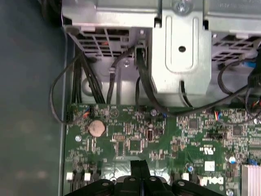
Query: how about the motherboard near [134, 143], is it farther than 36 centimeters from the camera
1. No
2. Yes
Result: 1.
